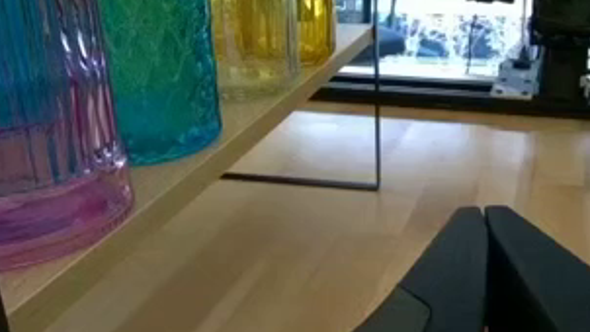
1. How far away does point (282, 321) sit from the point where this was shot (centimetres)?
40.6 centimetres.
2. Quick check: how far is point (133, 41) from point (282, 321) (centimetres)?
Somewhere around 20.8 centimetres.
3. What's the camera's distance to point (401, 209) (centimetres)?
Point (401, 209) sits about 52.4 centimetres away.
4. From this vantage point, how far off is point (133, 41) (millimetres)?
I'd estimate 270 millimetres.
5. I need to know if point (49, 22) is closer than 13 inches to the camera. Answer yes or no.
Yes.
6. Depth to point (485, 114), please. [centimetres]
I'd estimate 72.6 centimetres.
